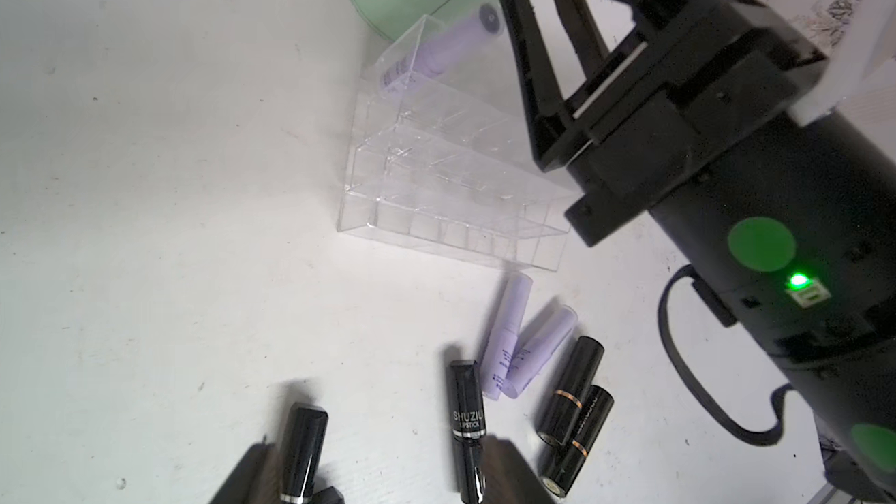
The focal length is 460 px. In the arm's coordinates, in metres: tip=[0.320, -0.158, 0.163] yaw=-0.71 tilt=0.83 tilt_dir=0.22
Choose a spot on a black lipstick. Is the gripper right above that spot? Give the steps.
Black lipstick: at (463, 374)
Where the gripper would land: (213, 363)
Error right in the picture ≈ 0.143 m
Error up in the picture ≈ -0.016 m
Picture right, in the arm's axes = (cos(yaw), sin(yaw)) = (cos(-0.71), sin(-0.71)) = (0.758, -0.652)
Picture up, in the arm's axes = (-sin(yaw), cos(yaw)) = (0.652, 0.758)
Move = error right × picture right + error up × picture up = 0.143 × (0.758, -0.652) + (-0.016) × (0.652, 0.758) = (0.098, -0.105) m
New position = tip + move = (0.320, -0.158) + (0.098, -0.105) = (0.418, -0.263) m
Length of the move = √(0.098² + (-0.105)²) = 0.144 m
Lined up (within 0.02 m)? 0.144 ≥ 0.02, so no
